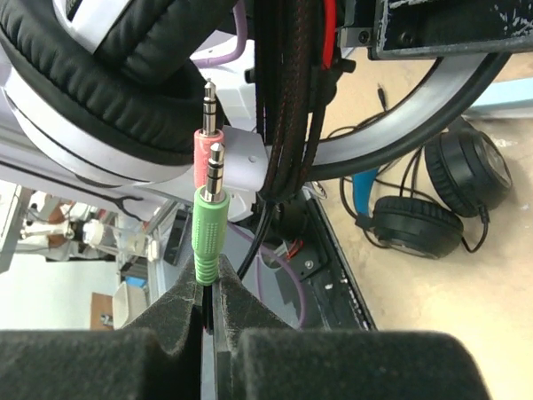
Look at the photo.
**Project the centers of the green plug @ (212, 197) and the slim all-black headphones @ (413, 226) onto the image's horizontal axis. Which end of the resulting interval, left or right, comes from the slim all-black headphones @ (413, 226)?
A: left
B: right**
B

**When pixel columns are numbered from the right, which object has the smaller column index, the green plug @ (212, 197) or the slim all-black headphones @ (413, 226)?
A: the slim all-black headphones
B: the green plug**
A

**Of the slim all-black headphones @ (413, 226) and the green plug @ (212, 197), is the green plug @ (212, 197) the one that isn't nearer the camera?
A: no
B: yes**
A

